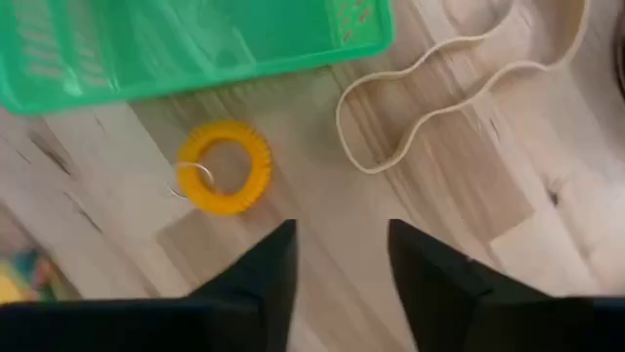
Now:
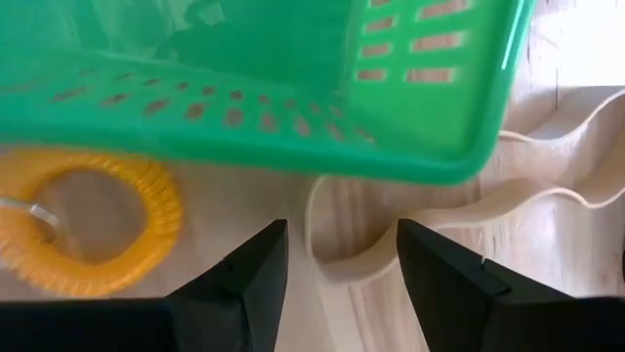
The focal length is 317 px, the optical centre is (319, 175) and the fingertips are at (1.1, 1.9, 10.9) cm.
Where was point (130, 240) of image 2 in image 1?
[246, 176]
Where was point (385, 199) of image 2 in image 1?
[393, 117]
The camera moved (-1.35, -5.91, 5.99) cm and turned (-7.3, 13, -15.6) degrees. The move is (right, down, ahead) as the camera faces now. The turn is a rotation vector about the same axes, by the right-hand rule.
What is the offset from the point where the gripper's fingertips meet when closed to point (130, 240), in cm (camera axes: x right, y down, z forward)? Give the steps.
Match in image 1: (246, 176)
Lens distortion: small
With the camera's turn undone = (246, 176) rotated by (7.3, -13, 15.6) degrees = (173, 102)
Disparity in y = 102 − 240 = -138 px
Pixels from centre = 102 − 175 = -73 px
Depth = (focal length × move down − pixels from centre × move ahead) ÷ disparity = (317 × (-5.91) − (-73) × 5.99) ÷ (-138) = (-1873.47 − (-437.27)) ÷ (-138) = -1436.2 ÷ (-138) = 10.4 cm
Right of the camera = (x − centre x) × depth ÷ focal length = (130 − 319) × 10.4 ÷ 317 = -6.2 cm
Down from the camera = (y − centre y) × depth ÷ focal length = (240 − 175) × 10.4 ÷ 317 = 2.1 cm
Offset = (right, down, depth) − fingertips = (-6.2, 2.1, 10.4) − (1.1, 1.9, 10.9) = (-7.3, 0.2, -0.5) cm
Is that point where the fingertips would close? no
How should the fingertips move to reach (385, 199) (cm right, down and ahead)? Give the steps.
Match in image 1: (393, 117)
Lens distortion: small
With the camera's turn undone = (393, 117) rotated by (7.3, -13, 15.6) degrees = (340, 90)
Disparity in y = 90 − 199 = -109 px
Pixels from centre = 90 − 175 = -85 px
Depth = (focal length × move down − pixels from centre × move ahead) ÷ disparity = (317 × (-5.91) − (-85) × 5.99) ÷ (-109) = (-1873.47 − (-509.15)) ÷ (-109) = -1364.32 ÷ (-109) = 12.5 cm
Right of the camera = (x − centre x) × depth ÷ focal length = (385 − 319) × 12.5 ÷ 317 = 2.6 cm
Down from the camera = (y − centre y) × depth ÷ focal length = (199 − 175) × 12.5 ÷ 317 = 0.9 cm
Offset = (right, down, depth) − fingertips = (2.6, 0.9, 12.5) − (1.1, 1.9, 10.9) = (1.5, -1.0, 1.6) cm
Is that point where the fingertips would close? no
